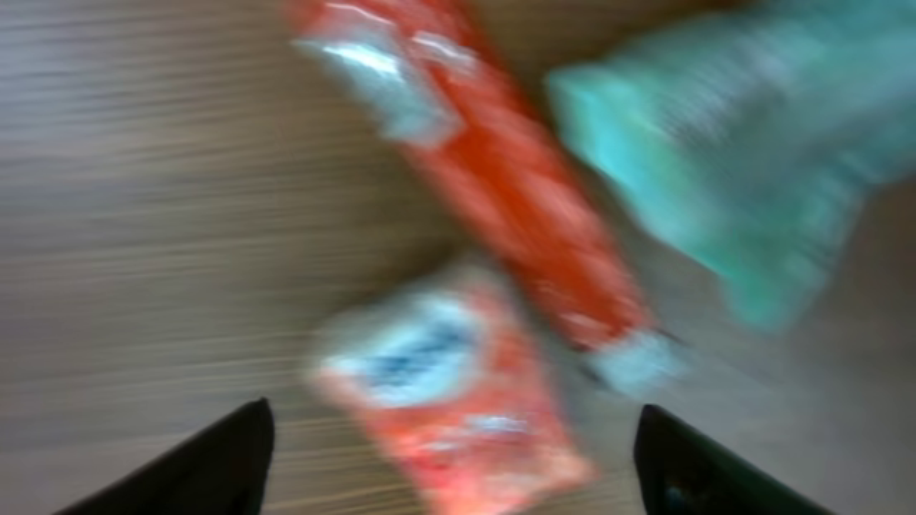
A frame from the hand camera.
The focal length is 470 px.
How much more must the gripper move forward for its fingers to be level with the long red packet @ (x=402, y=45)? Roughly 2.2 in
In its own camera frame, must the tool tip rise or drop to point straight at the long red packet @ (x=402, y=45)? Up
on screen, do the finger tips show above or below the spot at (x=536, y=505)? Above
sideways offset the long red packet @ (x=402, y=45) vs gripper 0.5 in left
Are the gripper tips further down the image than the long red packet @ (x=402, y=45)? Yes
